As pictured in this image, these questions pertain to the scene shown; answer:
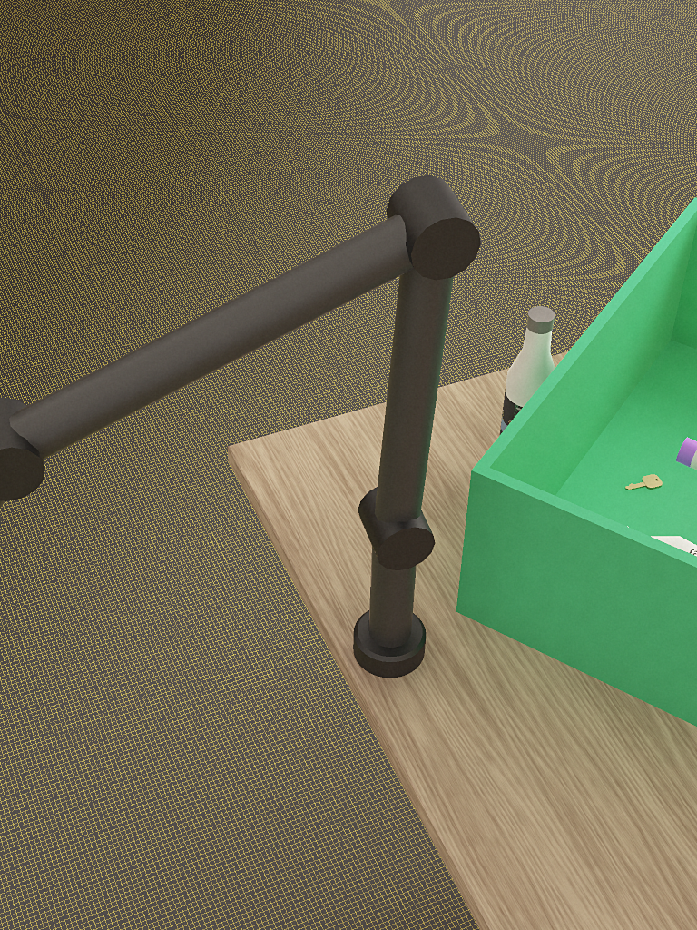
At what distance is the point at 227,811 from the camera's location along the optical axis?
2323 mm

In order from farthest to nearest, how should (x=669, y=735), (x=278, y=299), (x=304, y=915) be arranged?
1. (x=304, y=915)
2. (x=669, y=735)
3. (x=278, y=299)

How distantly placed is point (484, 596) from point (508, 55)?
10.308 ft

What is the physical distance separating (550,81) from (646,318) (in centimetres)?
264.0

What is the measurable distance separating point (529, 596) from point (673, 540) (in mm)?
168

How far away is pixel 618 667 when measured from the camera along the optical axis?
4.743 ft

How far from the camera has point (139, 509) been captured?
2.834 m

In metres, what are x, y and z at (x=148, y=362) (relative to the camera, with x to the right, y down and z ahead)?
(-0.163, -0.083, 1.120)

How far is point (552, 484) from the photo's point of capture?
163.8 cm

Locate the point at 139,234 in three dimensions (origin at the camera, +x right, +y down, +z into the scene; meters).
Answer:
(-0.539, -0.593, 3.546)

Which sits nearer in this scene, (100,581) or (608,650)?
(608,650)

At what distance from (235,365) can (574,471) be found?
1583 mm

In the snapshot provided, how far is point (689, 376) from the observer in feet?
6.034

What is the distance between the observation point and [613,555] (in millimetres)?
1350

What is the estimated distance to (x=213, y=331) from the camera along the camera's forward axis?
3.660 ft

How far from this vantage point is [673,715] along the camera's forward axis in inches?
56.77

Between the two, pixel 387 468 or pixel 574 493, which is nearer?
pixel 387 468
